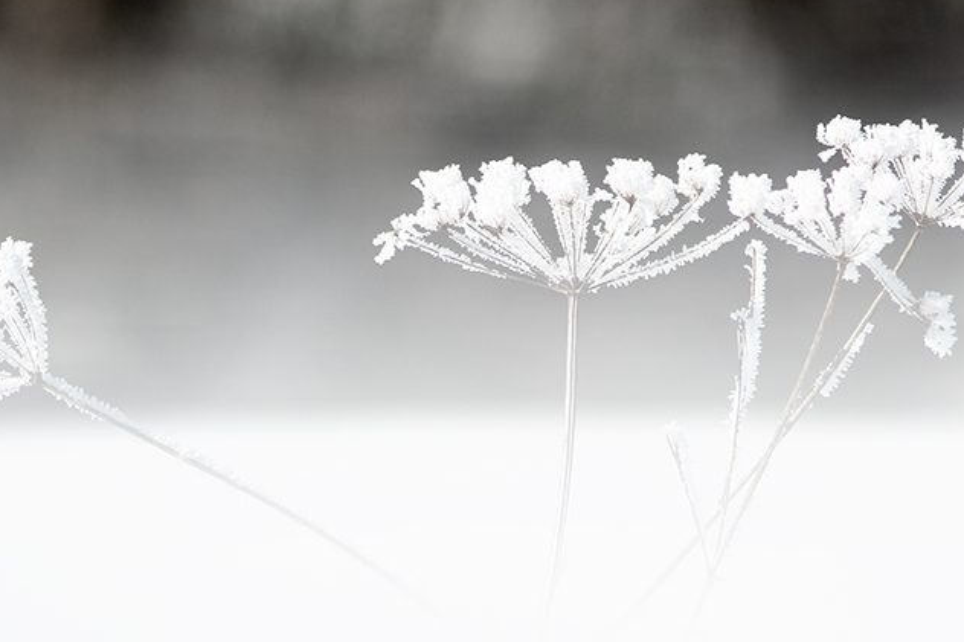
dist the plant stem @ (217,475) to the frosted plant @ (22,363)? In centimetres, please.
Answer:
About 4.9 cm.
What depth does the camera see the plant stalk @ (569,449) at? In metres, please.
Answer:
About 0.348 m.
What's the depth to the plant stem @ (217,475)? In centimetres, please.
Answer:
About 33.5 cm.
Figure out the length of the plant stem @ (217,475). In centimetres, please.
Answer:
About 9.9 cm.
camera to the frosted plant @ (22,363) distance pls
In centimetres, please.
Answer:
About 34.5 cm.
